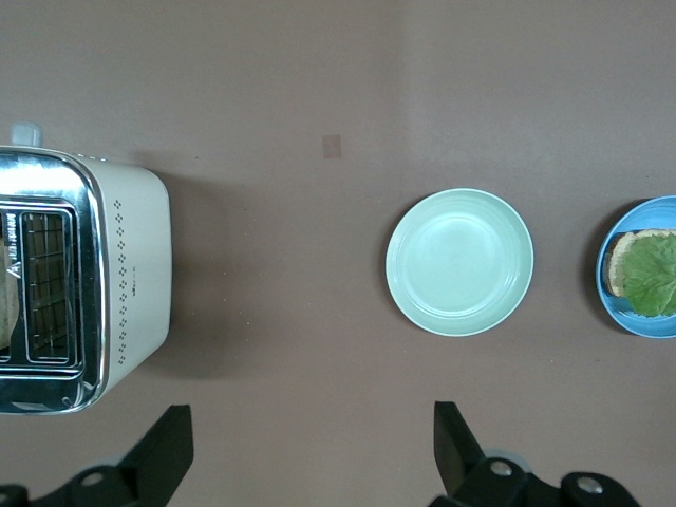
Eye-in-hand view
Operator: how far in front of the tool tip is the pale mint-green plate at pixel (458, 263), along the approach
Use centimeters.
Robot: about 39.6 cm
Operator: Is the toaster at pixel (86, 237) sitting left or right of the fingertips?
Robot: left
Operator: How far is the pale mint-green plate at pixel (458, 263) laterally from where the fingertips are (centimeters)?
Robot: right by 17.0 cm
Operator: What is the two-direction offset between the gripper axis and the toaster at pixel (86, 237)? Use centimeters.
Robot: left by 21.8 cm / up by 6.3 cm
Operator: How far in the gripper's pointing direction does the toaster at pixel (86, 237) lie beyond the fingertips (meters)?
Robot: about 0.204 m
